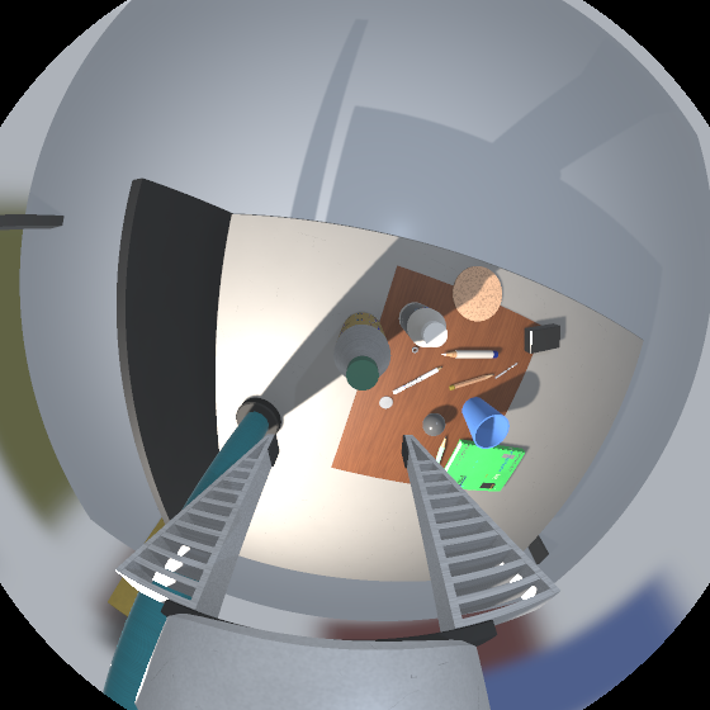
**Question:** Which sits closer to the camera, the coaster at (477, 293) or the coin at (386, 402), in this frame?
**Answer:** the coaster

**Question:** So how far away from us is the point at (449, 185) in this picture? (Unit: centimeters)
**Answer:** 107.6 centimeters

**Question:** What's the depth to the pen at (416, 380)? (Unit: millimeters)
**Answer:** 447 millimeters

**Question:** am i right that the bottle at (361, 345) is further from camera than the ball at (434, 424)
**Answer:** no

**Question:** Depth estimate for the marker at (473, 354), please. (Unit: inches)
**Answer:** 16.7 inches

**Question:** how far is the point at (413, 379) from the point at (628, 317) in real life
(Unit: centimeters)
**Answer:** 215.3 centimeters

